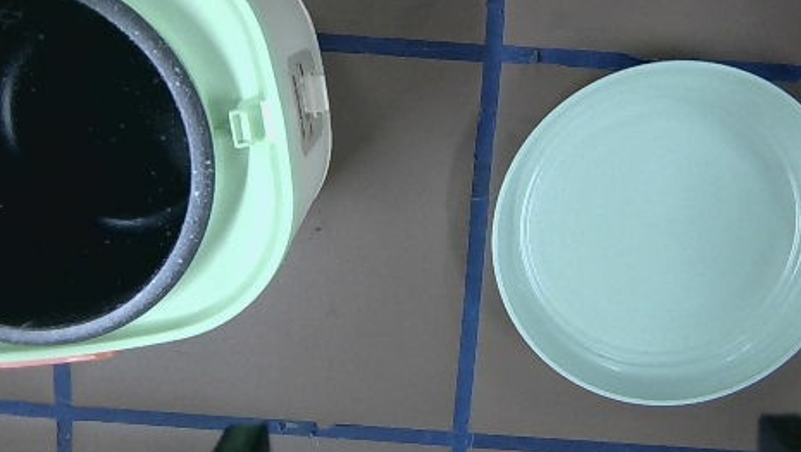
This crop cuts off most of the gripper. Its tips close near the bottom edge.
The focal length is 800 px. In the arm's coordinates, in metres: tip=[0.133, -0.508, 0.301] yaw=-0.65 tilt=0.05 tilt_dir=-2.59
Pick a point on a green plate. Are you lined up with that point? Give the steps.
Green plate: pixel (674, 223)
Going straight down, the gripper lands at: (481, 173)
Offset right in the image ≈ 0.111 m
Offset up in the image ≈ -0.030 m
Image right, in the arm's axes = (cos(yaw), sin(yaw)) = (cos(-0.65), sin(-0.65)) = (0.796, -0.605)
Image up, in the arm's axes = (-sin(yaw), cos(yaw)) = (0.605, 0.796)
Move = offset right × image right + offset up × image up = 0.111 × (0.796, -0.605) + (-0.030) × (0.605, 0.796) = (0.070, -0.091) m
Goal = tip + move = (0.133, -0.508) + (0.070, -0.091) = (0.203, -0.599) m
Length of the move = √(0.070² + (-0.091)²) = 0.115 m
Lined up (within 0.02 m)? 0.115 ≥ 0.02, so no
